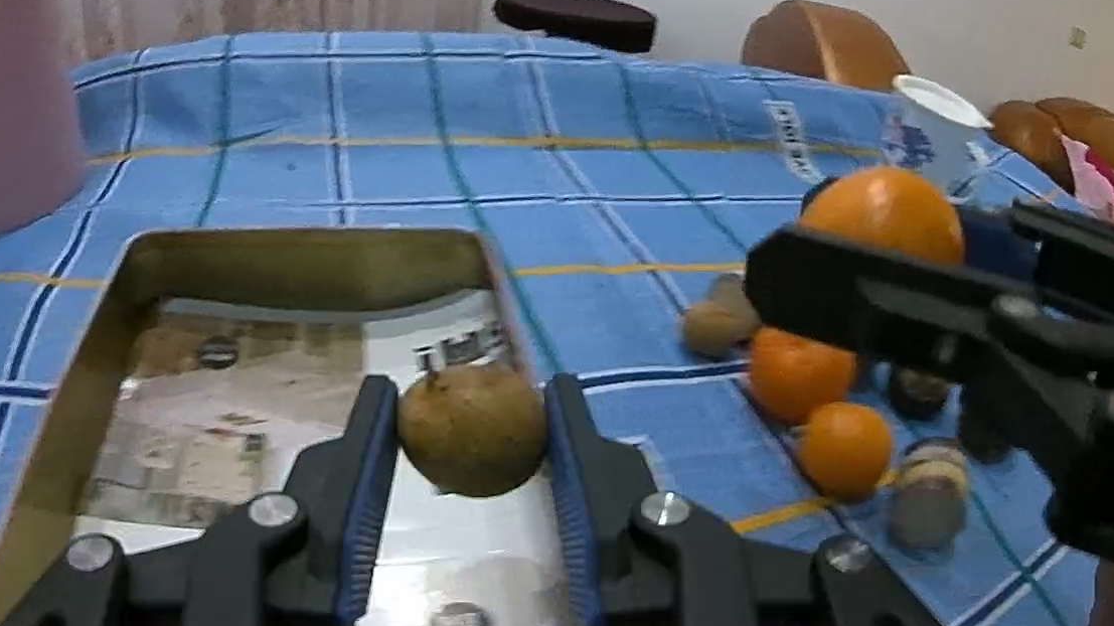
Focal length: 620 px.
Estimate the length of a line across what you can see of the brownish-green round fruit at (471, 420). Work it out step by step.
Real size: about 2.5 cm
Opposite edges: (464, 365), (483, 498)
Size in pixels = sqrt((483 - 464)^2 + (498 - 365)^2) = 134 px
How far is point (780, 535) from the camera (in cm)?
17.8
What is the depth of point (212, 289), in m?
0.248
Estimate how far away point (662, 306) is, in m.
0.292
